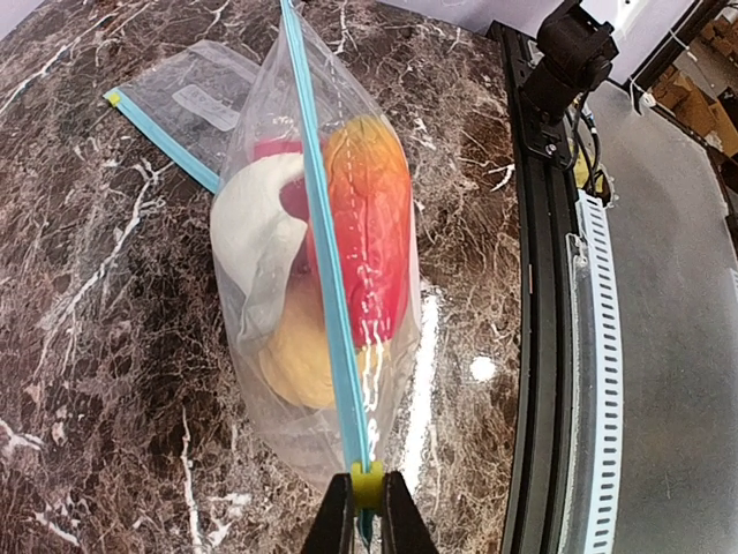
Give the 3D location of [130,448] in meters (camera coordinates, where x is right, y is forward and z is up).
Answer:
(-0.150, 0.214, -0.111)

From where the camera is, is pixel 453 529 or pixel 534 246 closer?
pixel 453 529

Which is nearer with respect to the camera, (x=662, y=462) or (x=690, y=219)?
(x=662, y=462)

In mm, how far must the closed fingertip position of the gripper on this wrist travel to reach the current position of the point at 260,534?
176

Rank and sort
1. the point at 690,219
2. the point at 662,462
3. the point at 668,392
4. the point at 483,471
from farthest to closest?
the point at 690,219, the point at 668,392, the point at 662,462, the point at 483,471

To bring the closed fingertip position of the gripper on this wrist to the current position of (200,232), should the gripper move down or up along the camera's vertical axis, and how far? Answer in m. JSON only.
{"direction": "up", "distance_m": 0.089}

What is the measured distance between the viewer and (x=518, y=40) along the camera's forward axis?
52.2 cm

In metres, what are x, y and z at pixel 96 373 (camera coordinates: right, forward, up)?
(-0.181, 0.227, -0.065)

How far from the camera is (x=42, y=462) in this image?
191 mm

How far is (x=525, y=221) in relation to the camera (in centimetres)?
36.0

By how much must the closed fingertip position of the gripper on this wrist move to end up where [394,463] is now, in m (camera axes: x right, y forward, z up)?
(0.022, 0.157, -0.072)

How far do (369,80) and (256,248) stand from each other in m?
0.32

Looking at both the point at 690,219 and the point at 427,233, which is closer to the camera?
the point at 427,233

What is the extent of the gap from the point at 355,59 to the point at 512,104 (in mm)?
200

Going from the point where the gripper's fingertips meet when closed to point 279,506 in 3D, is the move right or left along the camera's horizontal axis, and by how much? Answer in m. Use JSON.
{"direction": "left", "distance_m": 0.054}

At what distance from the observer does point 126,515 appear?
0.20 meters

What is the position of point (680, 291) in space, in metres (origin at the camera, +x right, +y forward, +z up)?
(0.407, 0.385, -0.016)

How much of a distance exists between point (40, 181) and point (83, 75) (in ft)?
0.48

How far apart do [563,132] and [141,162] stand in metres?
0.47

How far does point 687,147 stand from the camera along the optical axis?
556 millimetres

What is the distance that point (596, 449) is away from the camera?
11.07 inches

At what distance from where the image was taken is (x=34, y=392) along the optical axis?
0.681ft

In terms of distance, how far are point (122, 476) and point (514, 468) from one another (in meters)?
0.28

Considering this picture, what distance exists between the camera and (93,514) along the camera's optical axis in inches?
7.45

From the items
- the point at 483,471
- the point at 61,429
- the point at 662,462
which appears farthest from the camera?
the point at 662,462

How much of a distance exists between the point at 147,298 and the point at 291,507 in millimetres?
174

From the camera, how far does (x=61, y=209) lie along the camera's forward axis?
0.26m
